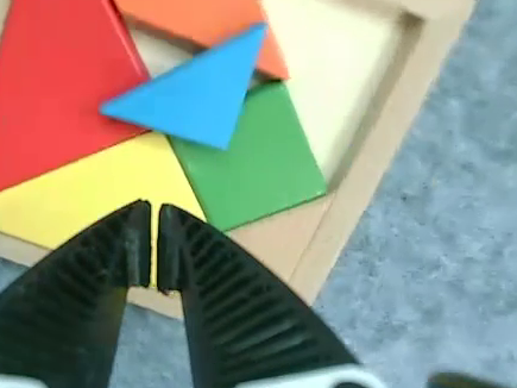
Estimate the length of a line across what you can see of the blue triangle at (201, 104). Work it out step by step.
True size ~ 2.6 cm
Edge pixels: (181, 64), (225, 149)
Size in pixels = sqrt((225 - 181)**2 + (149 - 64)**2) = 96 px
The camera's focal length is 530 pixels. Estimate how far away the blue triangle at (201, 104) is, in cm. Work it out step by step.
Depth = focal length * true size / size in pixels = 530 * 2.6 / 96 = 14.4 cm
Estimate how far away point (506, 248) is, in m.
0.165
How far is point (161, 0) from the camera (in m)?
0.137
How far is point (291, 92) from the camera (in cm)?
15.2
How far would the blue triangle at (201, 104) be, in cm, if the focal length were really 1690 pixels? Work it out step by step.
Depth = focal length * true size / size in pixels = 1690 * 2.6 / 96 = 45.8 cm
